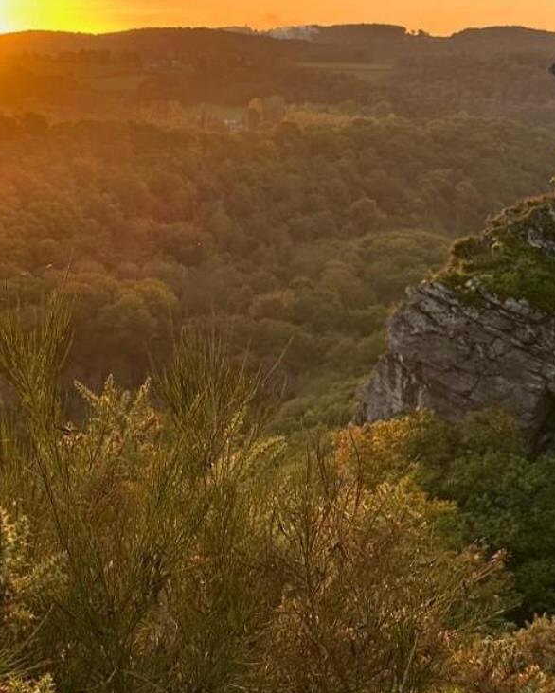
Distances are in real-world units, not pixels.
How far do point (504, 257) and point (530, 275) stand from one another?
4.22 ft

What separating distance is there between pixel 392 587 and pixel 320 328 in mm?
73367

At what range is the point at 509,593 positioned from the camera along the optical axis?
14.0m

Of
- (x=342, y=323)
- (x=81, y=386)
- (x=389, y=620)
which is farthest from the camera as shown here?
(x=342, y=323)

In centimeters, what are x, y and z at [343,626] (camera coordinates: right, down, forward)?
(21, 88, 334)

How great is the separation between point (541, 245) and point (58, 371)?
2991 centimetres

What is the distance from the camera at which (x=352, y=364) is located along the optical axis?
2599 inches

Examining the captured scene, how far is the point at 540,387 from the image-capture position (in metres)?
29.6

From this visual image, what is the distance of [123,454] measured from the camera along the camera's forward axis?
3.73 m

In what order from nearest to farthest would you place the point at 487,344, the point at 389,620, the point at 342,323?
the point at 389,620
the point at 487,344
the point at 342,323

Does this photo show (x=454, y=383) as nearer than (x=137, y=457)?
No

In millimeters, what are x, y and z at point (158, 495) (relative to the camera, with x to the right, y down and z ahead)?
(-383, 486, 3489)

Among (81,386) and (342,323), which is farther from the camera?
(342,323)

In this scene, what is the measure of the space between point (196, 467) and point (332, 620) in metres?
0.70

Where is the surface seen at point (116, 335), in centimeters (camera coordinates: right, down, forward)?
(-891, -47, 6124)

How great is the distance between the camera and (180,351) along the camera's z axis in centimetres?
402

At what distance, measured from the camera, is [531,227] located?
108 feet

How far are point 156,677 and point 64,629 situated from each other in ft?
1.00

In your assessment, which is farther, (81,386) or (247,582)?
(81,386)

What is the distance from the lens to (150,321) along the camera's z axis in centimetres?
6176

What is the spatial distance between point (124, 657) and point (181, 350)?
134 cm

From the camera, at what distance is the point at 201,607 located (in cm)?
327

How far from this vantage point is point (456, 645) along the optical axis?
12.0 ft
